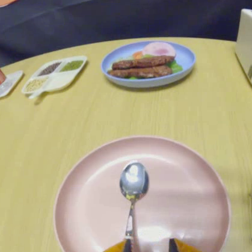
Depth-wise, which is further back, the round wooden table at (4, 160) or the metal spoon at (133, 183)?
=> My answer is the round wooden table.
Along the viewing direction, how far away is the divided snack tray at (56, 74)?
=> It's about 440 millimetres away.
Estimate the distance from the camera to the spot at pixel (157, 51).
=> Its depth is about 429 millimetres.
what is distance of the pink plate at (197, 191) to the camera
=> Roughly 197 millimetres from the viewpoint.
Where along the depth axis is the spot at pixel (235, 231), counting from the camera?
=> Somewhere near 157 millimetres.
Estimate how far the divided snack tray at (56, 74) lies from the metal spoon at (133, 183) in the physical scene.
=> Approximately 368 millimetres.
